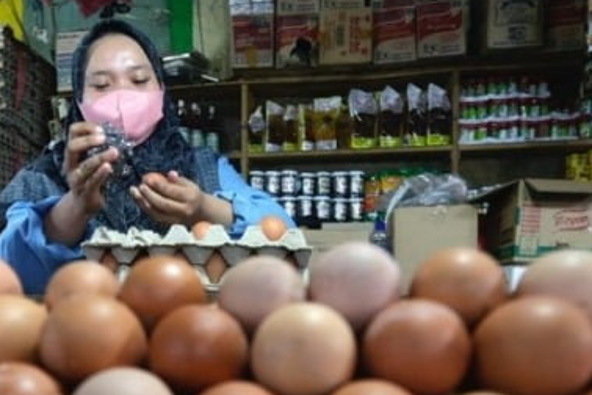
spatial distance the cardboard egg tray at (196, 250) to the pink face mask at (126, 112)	0.4 m
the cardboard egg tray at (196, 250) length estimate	0.3 m
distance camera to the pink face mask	1.6 m
